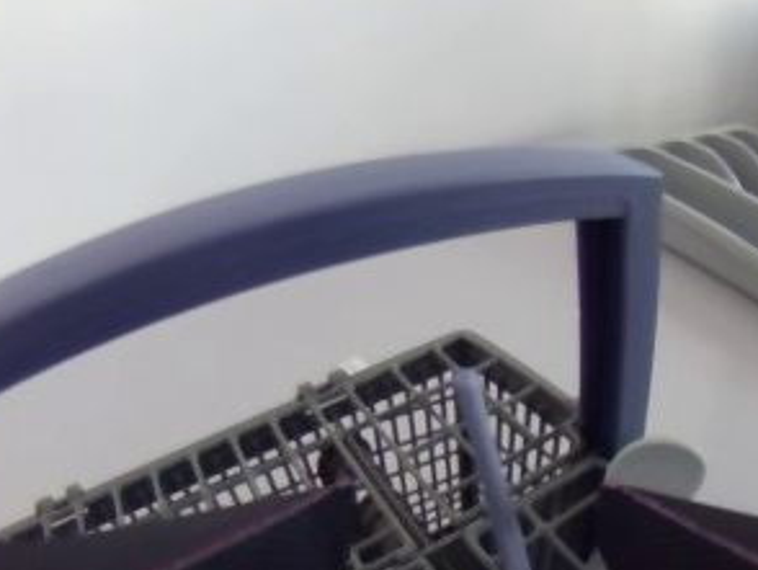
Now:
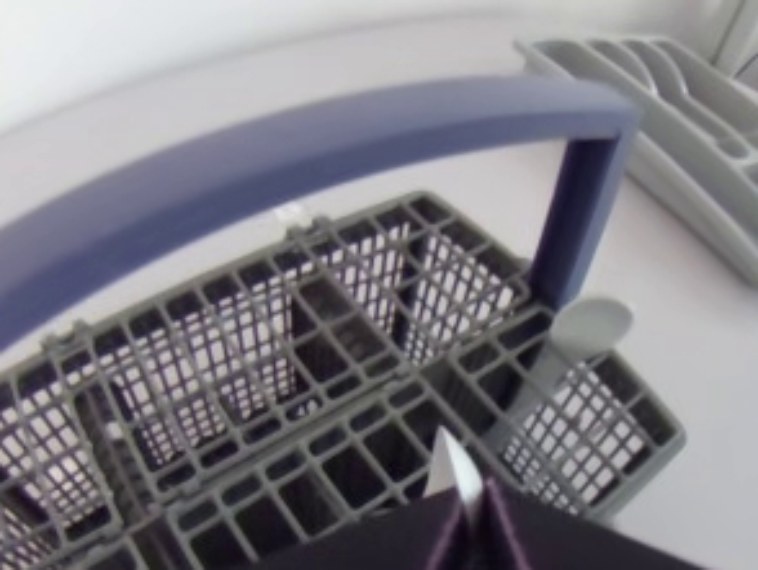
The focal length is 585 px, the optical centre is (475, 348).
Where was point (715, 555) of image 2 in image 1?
out of view
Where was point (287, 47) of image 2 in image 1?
hidden
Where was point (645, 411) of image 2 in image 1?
out of view
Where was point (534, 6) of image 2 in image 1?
[605, 120]
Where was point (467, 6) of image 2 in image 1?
[537, 131]
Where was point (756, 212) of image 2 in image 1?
out of view
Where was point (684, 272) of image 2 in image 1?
out of view
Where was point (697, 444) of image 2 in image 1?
out of view
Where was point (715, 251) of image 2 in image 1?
out of view
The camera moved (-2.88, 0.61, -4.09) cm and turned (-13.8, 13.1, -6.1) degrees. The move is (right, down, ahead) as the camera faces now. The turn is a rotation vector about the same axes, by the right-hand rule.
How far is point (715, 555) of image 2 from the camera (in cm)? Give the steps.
In image 1: out of view, so can't triangulate
Estimated depth ≈ 29.8 cm
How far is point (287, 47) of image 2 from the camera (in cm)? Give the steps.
In image 1: hidden, so can't triangulate
Estimated depth ≈ 55.0 cm
